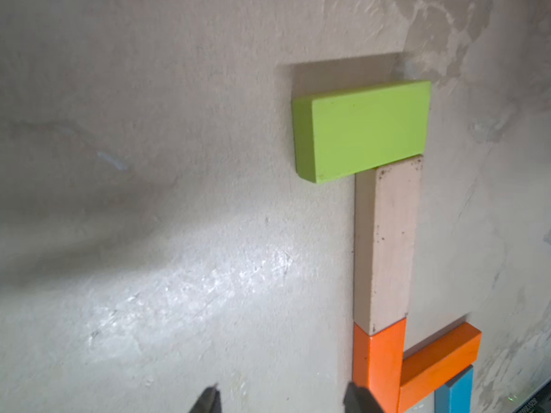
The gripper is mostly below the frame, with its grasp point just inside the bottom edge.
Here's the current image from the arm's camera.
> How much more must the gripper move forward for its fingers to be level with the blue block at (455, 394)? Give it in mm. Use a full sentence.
The approach-axis offset between the TCP and the blue block at (455, 394) is 106 millimeters.
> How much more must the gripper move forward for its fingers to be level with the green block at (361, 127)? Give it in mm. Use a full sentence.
The approach-axis offset between the TCP and the green block at (361, 127) is 59 millimeters.
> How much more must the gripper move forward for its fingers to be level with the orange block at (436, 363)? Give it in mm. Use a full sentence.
The approach-axis offset between the TCP and the orange block at (436, 363) is 96 millimeters.
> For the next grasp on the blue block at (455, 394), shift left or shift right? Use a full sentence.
The side of the gripper that the blue block at (455, 394) is on is the right.
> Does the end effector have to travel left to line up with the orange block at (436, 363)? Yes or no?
no
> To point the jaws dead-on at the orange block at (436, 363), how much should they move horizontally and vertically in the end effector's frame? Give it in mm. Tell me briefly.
You'd move 103 millimeters right and 94 millimeters down.
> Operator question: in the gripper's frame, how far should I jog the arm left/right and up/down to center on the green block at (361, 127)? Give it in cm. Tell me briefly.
Go 2.6 centimeters right and 6.6 centimeters up.
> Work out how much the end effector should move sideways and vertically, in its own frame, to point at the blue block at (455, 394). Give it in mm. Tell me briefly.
It's 132 millimeters right and 139 millimeters down.
